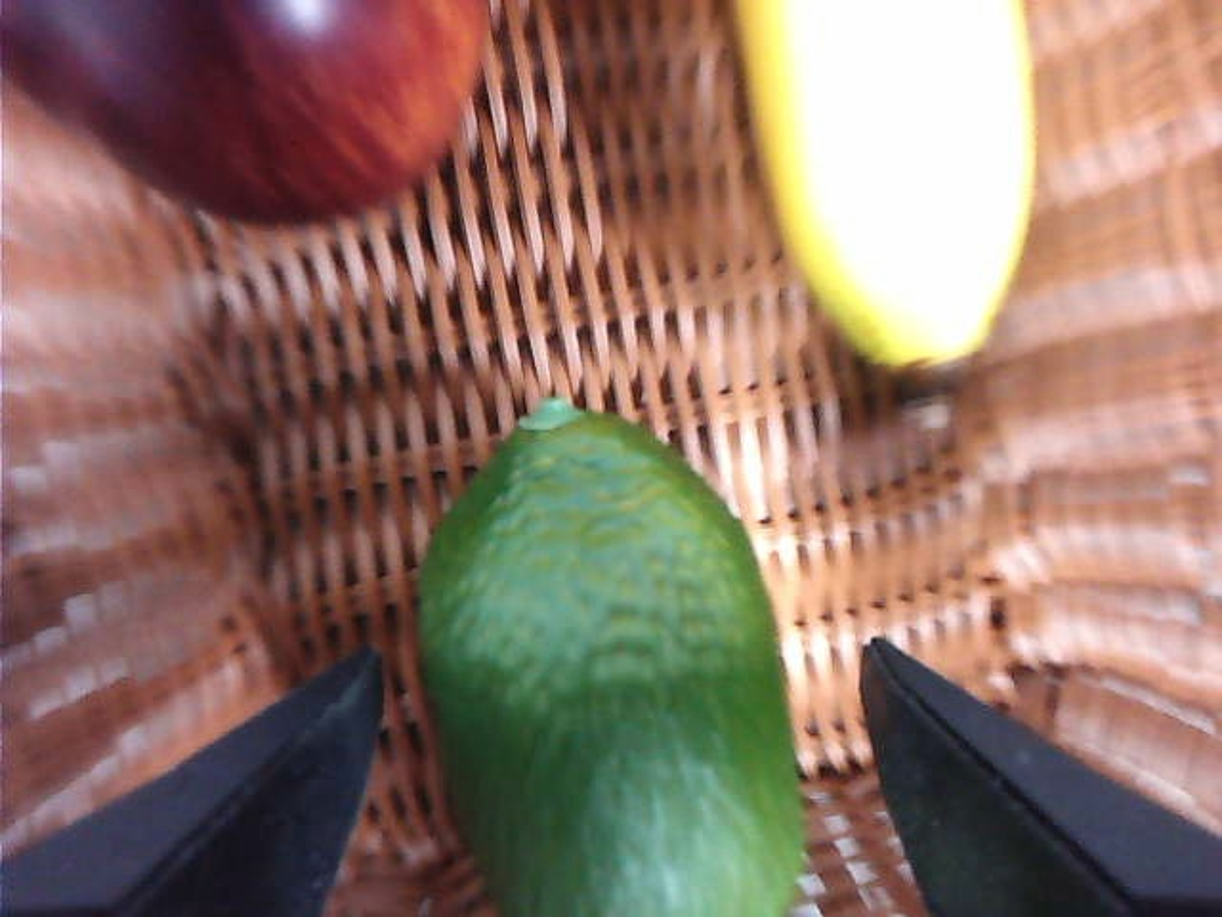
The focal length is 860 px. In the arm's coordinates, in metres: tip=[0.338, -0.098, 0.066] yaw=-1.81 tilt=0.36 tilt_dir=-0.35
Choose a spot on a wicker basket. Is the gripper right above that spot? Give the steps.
Wicker basket: at (252, 411)
Where the gripper would land: (632, 668)
Error right in the picture: about -0.065 m
Error up in the picture: about 0.039 m
Picture right, in the arm's axes = (cos(yaw), sin(yaw)) = (cos(-1.81), sin(-1.81)) = (-0.237, -0.972)
Picture up, in the arm's axes = (-sin(yaw), cos(yaw)) = (0.972, -0.237)
Move = error right * picture right + error up * picture up = -0.065 * (-0.237, -0.972) + 0.039 * (0.972, -0.237) = (0.053, 0.054) m
Target = tip + move = (0.338, -0.098) + (0.053, 0.054) = (0.391, -0.044) m
Length of the move = sqrt(0.053^2 + 0.054^2) = 0.076 m
Lined up (within 0.02 m)? 0.076 >= 0.02, so no
